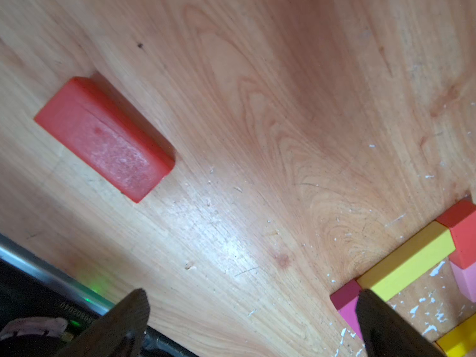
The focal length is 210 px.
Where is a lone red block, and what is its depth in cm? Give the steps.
Pixel: (104, 140)
Opposite edges: (85, 162), (128, 116)
Size in pixels = √((128 − 85)² + (162 − 116)²) = 63 px
Actual size ≈ 3.2 cm
Distance from the camera = focal length × actual size ÷ size in pixels = 210 × 3.2 ÷ 63 = 10.7 cm
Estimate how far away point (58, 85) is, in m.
0.110
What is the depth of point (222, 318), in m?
0.185
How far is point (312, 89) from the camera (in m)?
0.134
